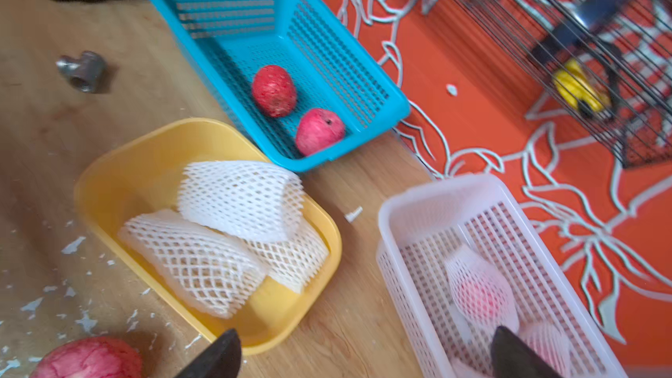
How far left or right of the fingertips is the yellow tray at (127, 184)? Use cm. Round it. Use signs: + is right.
-27
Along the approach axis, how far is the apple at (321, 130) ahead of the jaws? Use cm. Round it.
32
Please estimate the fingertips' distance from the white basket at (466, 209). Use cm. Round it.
42
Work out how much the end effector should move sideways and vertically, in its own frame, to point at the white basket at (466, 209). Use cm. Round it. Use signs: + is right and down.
(17, 15)
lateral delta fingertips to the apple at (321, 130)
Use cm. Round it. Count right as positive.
-7
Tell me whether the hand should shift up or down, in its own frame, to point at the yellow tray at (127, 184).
down
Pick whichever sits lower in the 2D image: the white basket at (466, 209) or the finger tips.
the finger tips
